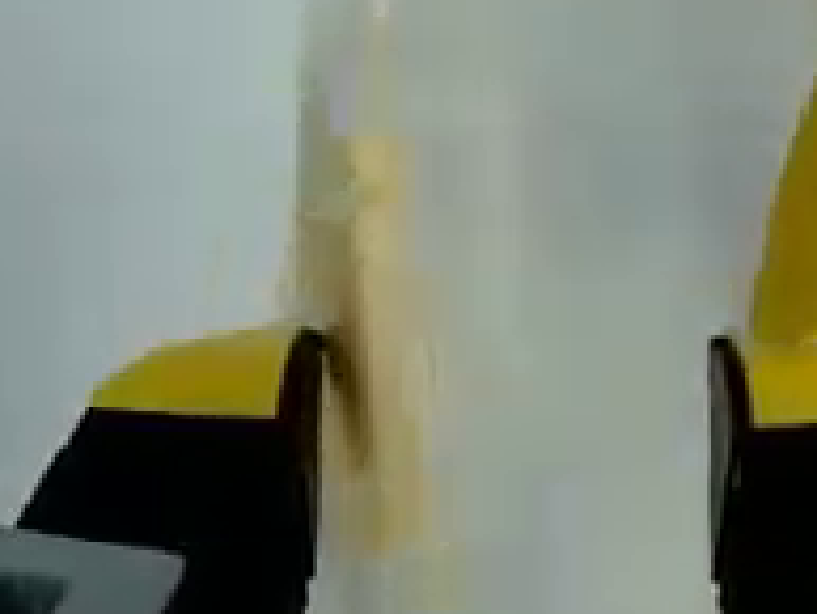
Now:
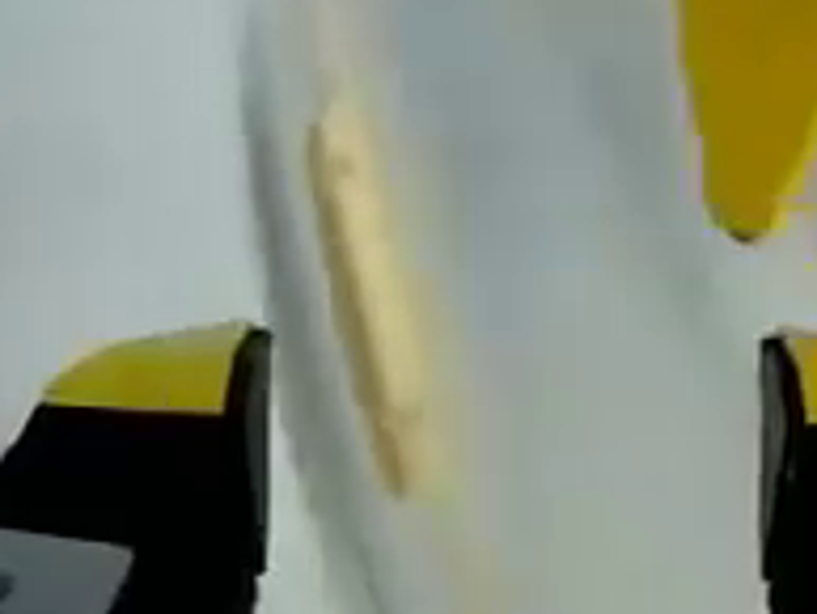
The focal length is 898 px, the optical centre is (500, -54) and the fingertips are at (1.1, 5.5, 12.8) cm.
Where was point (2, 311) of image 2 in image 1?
[39, 308]
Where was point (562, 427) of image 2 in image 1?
[565, 491]
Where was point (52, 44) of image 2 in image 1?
[117, 23]
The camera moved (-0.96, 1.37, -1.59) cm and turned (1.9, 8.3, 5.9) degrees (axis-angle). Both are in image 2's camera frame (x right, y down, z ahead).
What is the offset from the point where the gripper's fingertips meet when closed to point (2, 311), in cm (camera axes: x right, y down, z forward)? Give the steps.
Same point in image 1: (39, 308)
Lens distortion: large, but it has little effect on this depth
Without the rotation = (39, 308) rotated by (-1.9, -8.3, -5.9) degrees = (-101, 435)
Disparity in y = 435 - 311 = 124 px
Pixels from centre = 435 - (-54) = 489 px
Depth = (focal length · move down - pixels from centre · move ahead) / disparity = (898 · 1.37 - 489 · (-1.59)) / 124 = (1230.26 - (-777.51)) / 124 = 2007.77 / 124 = 16.2 cm
Right of the camera ≈ -10.9 cm
Down from the camera ≈ 7.9 cm
From the fingertips = (right, down, depth) - fingertips = (-10.9, 7.9, 16.2) - (1.1, 5.5, 12.8) = (-12.0, 2.4, 3.4) cm
Between the fingers? no
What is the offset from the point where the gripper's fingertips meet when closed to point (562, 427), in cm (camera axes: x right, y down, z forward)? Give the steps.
Same point in image 1: (565, 491)
Lens distortion: too large to triangulate
Depth ≈ 18.8 cm
Right of the camera ≈ 1.5 cm
Down from the camera ≈ 11.2 cm
From the fingertips = (right, down, depth) - fingertips = (1.5, 11.2, 18.8) - (1.1, 5.5, 12.8) = (0.4, 5.7, 6.0) cm
Between the fingers? no
